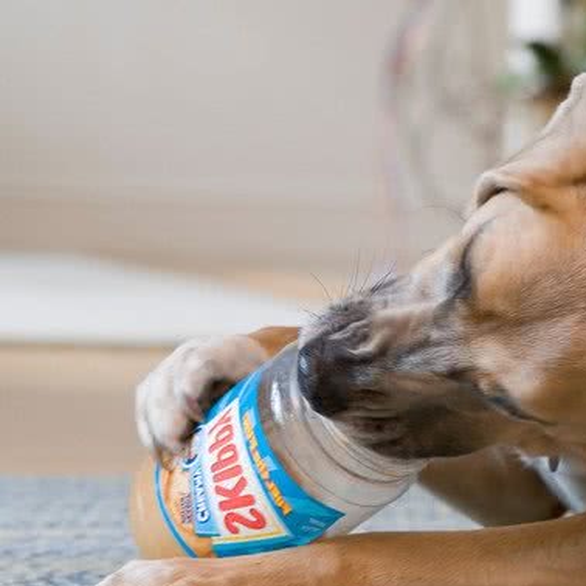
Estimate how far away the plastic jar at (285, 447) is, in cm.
178.3
